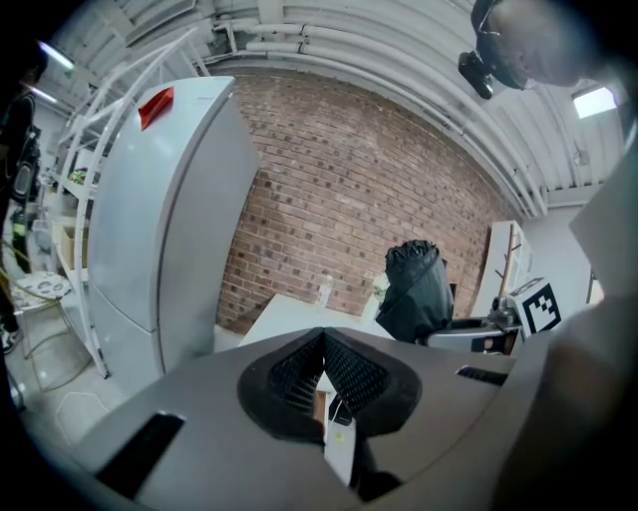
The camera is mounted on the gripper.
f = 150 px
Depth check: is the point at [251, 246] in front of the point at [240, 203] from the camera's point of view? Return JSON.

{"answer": false}

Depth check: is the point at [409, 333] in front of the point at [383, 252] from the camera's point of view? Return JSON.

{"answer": true}

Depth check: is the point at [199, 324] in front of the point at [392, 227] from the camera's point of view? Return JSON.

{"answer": true}

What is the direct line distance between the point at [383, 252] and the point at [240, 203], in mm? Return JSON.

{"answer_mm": 923}

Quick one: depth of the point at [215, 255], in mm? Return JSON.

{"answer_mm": 666}

